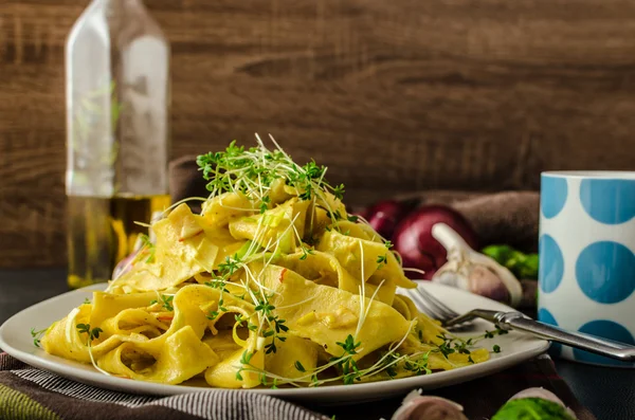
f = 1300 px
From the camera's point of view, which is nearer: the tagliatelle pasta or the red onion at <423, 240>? The tagliatelle pasta
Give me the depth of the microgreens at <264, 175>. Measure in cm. About 60.8cm
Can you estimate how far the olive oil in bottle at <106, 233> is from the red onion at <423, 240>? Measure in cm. About 19.7cm
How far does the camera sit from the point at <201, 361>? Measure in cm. About 54.6cm
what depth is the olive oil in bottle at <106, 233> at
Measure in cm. About 79.3cm
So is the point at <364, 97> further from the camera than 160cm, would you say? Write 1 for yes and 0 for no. 0
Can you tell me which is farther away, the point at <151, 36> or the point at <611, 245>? The point at <151, 36>
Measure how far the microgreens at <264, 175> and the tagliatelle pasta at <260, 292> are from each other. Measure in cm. About 6.9cm
